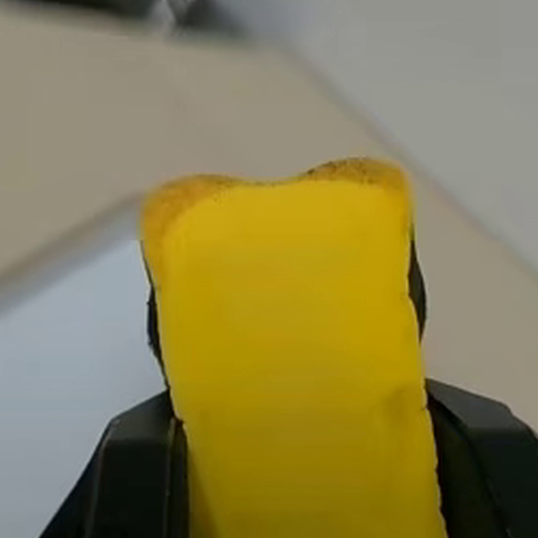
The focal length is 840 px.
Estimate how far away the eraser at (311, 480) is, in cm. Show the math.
Physical span ≈ 2.4 cm
Edge pixels: (191, 494), (436, 467)
Span in the image = √((436 − 191)² + (494 − 467)²) = 246 px
Distance = focal length × physical span ÷ span in the image = 840 × 2.4 ÷ 246 = 8.2 cm
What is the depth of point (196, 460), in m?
0.08
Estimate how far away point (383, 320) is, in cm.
8.5
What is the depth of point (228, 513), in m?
0.08
